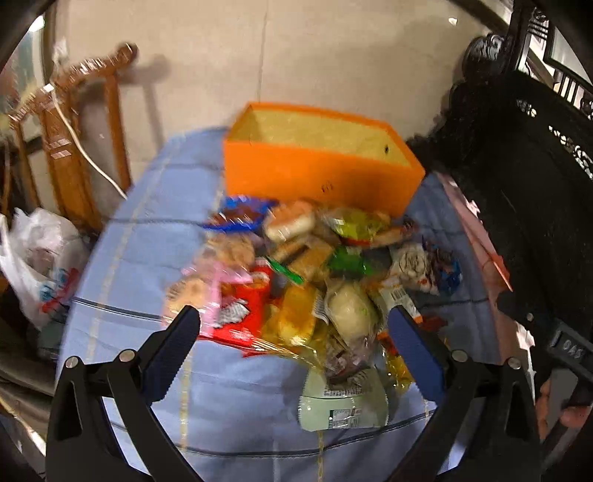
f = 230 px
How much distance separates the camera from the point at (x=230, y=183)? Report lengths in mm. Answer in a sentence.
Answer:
From where the picture was taken, the point at (x=230, y=183) is about 368 mm away.
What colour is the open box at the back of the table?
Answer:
The open box is orange.
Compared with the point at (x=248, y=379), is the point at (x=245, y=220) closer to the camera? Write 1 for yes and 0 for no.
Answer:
0
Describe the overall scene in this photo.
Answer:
A pile of packaged food items lies on a cloth-covered table, with an open, empty-looking box behind it. Two dark gripper fingers reach in from the bottom of the view. Carved wooden furniture stands on either side, and part of a hand is visible at the right edge.
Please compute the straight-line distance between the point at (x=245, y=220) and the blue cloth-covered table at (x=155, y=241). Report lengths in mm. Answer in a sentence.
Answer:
Taking depth into account, the point at (x=245, y=220) and the blue cloth-covered table at (x=155, y=241) are 161 mm apart.
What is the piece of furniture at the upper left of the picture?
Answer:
A wooden chair
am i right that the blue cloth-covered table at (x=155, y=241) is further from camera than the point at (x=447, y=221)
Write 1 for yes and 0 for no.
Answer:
0
